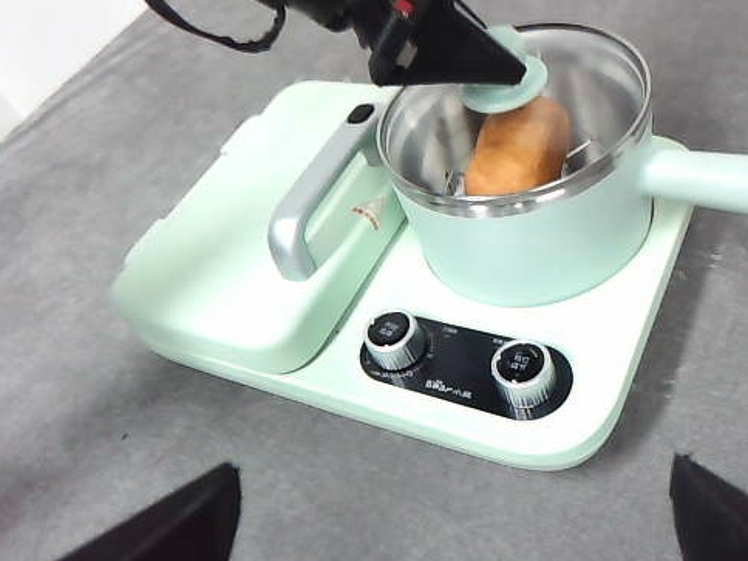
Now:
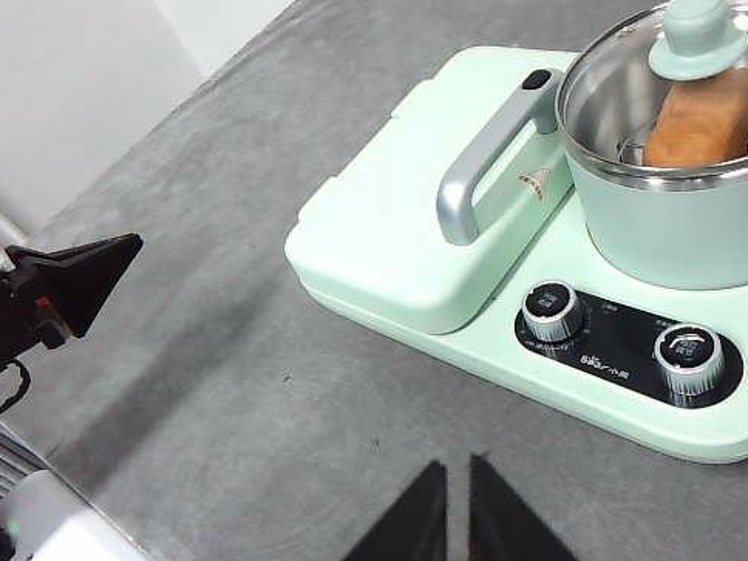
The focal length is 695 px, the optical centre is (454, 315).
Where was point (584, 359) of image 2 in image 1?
[429, 383]
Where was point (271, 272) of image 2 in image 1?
[101, 324]
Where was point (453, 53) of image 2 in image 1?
[282, 88]
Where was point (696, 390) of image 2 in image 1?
[533, 402]
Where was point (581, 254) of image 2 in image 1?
[420, 280]
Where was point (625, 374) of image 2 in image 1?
[468, 394]
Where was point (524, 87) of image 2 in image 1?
[350, 121]
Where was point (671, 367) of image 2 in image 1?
[508, 382]
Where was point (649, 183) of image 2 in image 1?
[474, 211]
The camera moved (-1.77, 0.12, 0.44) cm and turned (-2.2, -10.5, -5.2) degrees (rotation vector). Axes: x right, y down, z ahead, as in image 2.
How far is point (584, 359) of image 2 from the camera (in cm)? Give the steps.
Match in image 1: (429, 383)
Lens distortion: small
Without the rotation = (429, 383) rotated by (2.2, 10.5, 5.2) degrees = (552, 360)
Disparity in x = 552 - 584 = -32 px
Pixels from centre = 552 - 454 = 98 px
Depth = (focal length * move right - pixels from centre * move ahead) / disparity = (695 * (-1.77) - 98 * 0.44) / (-32) = (-1230.15 - 43.12) / (-32) = -1273.27 / (-32) = 39.8 cm
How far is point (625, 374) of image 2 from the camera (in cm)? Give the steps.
Match in image 1: (468, 394)
Lens distortion: small
Without the rotation = (468, 394) rotated by (2.2, 10.5, 5.2) degrees = (591, 375)
Disparity in x = 591 - 625 = -34 px
Pixels from centre = 591 - 454 = 137 px
Depth = (focal length * move right - pixels from centre * move ahead) / disparity = (695 * (-1.77) - 137 * 0.44) / (-34) = (-1230.15 - 60.28) / (-34) = -1290.43 / (-34) = 38.0 cm
